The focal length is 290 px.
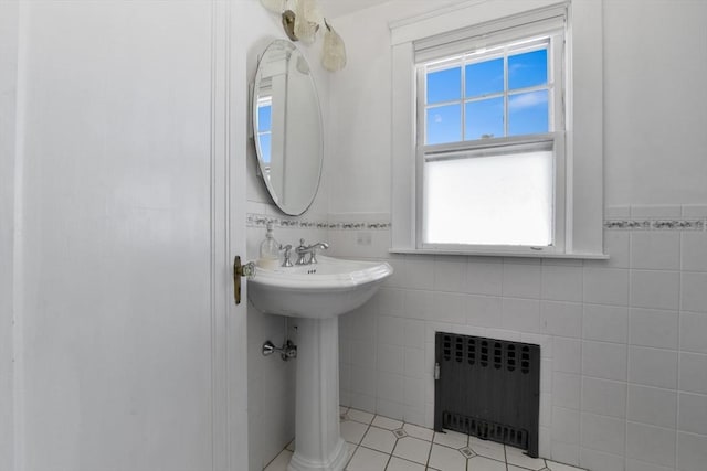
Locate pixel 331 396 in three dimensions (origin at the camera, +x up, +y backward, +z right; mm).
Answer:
(-698, -1269, -93)

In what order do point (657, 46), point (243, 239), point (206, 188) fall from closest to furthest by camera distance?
point (206, 188)
point (243, 239)
point (657, 46)

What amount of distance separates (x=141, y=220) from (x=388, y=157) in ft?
4.29

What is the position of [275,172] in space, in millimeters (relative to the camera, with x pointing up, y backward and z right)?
(288, -1341, -356)

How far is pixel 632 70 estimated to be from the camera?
1.22 meters

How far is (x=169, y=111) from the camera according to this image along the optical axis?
0.63 m

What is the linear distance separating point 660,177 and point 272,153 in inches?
64.1

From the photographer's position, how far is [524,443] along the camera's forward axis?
138 cm

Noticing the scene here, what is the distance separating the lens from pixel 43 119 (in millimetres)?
435

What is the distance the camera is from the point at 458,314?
4.91 feet

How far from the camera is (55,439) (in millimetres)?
452

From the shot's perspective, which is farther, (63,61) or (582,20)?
(582,20)

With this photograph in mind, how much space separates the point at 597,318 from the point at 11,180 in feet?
5.95

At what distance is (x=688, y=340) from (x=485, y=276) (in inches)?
30.0

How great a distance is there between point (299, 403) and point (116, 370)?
2.91 ft

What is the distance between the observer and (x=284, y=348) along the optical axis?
129 centimetres

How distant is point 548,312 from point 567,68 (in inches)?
44.4

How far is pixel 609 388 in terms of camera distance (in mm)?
1261

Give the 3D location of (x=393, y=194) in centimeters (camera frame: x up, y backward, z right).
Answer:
(23, -162, 22)

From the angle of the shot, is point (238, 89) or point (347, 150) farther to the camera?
point (347, 150)

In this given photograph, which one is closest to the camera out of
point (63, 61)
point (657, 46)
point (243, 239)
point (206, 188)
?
point (63, 61)

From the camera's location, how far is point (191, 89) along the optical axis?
0.68 meters

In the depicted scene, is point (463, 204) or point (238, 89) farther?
point (463, 204)
